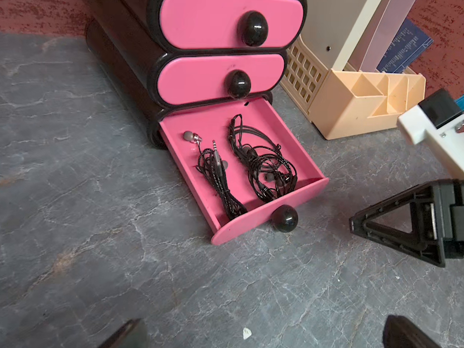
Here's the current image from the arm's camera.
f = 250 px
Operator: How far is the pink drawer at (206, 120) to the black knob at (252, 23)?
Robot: 149 millimeters
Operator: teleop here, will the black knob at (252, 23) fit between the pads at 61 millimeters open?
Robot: yes
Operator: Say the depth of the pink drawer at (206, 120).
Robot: 358 millimeters
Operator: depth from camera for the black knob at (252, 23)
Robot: 242 millimeters
